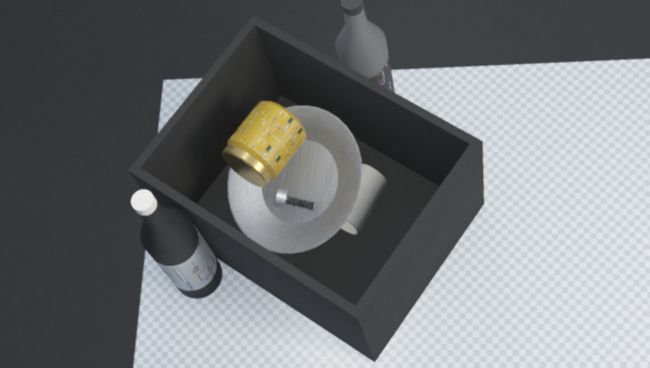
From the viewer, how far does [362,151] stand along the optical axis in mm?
1736

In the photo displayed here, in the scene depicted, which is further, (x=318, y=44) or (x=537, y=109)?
(x=318, y=44)

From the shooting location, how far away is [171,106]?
1.82m

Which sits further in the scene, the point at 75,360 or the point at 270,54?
the point at 75,360

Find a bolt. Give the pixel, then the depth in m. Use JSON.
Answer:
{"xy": [292, 201], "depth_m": 1.583}

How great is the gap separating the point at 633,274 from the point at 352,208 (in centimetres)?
43.0

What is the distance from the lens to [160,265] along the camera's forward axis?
155.3 centimetres

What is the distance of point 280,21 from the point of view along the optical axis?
2.71 metres

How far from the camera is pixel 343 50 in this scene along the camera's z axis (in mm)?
1584

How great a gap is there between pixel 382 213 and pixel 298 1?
1169mm

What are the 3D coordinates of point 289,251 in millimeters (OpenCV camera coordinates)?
(-52, 98, 1577)

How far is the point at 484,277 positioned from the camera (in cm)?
162.5

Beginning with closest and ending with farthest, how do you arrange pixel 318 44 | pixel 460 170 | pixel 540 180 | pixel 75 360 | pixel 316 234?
pixel 460 170 < pixel 316 234 < pixel 540 180 < pixel 75 360 < pixel 318 44

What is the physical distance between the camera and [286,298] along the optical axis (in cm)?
160.9

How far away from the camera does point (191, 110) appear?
1573mm

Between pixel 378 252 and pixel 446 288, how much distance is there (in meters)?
0.12

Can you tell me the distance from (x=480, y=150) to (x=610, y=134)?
1.006 ft

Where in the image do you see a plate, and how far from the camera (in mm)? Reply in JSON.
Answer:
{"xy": [306, 178], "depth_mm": 1612}

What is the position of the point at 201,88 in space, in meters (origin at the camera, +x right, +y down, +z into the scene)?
(-0.179, -0.139, 1.572)
